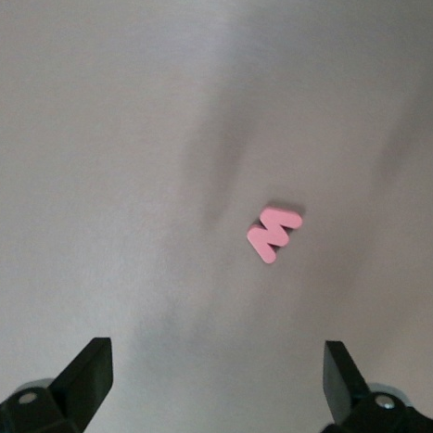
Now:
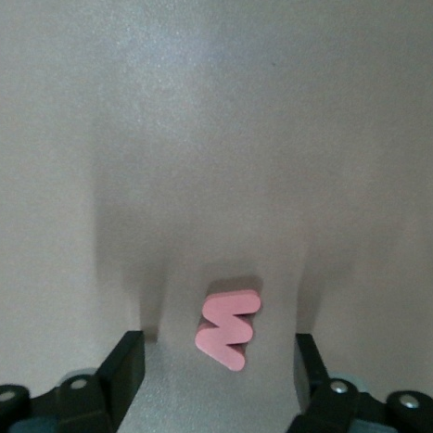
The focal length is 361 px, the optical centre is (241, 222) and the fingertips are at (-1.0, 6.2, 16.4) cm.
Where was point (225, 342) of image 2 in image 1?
[267, 241]
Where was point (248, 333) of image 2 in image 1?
[286, 240]
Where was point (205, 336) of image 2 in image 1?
[255, 232]
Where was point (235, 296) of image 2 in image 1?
[286, 213]
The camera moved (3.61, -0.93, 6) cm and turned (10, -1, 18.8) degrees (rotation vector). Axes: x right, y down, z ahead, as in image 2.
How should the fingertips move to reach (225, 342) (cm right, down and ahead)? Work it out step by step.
Match in image 1: (267, 241)
Lens distortion: small
Without the rotation = (267, 241) rotated by (-10, 1, -18.8) degrees = (289, 294)
Disparity in x = 289 - 225 = 64 px
Pixels from centre = 289 - 241 = 48 px
Depth = (focal length * move right - pixels from centre * move ahead) / disparity = (361 * 3.61 - 48 * 6) / 64 = (1303.21 - 288) / 64 = 1015.21 / 64 = 15.9 cm
Right of the camera = (x - centre x) * depth / focal length = (225 - 241) * 15.9 / 361 = -0.7 cm
Down from the camera = (y - centre y) * depth / focal length = (342 - 222) * 15.9 / 361 = 5.3 cm
From the fingertips = (right, down, depth) - fingertips = (-0.7, 5.3, 15.9) - (-1.0, 6.2, 16.4) = (0.3, -0.9, -0.5) cm
Is that point where the fingertips would close? yes
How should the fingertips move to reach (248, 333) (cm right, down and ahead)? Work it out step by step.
Match in image 1: (286, 240)
Lens distortion: small
Without the rotation = (286, 240) rotated by (-10, 1, -18.8) degrees = (307, 286)
Disparity in x = 307 - 248 = 59 px
Pixels from centre = 307 - 241 = 66 px
Depth = (focal length * move right - pixels from centre * move ahead) / disparity = (361 * 3.61 - 66 * 6) / 59 = (1303.21 - 396) / 59 = 907.21 / 59 = 15.4 cm
Right of the camera = (x - centre x) * depth / focal length = (248 - 241) * 15.4 / 361 = 0.3 cm
Down from the camera = (y - centre y) * depth / focal length = (333 - 222) * 15.4 / 361 = 4.7 cm
From the fingertips = (right, down, depth) - fingertips = (0.3, 4.7, 15.4) - (-1.0, 6.2, 16.4) = (1.3, -1.5, -1.0) cm
Is that point where the fingertips would close? maybe
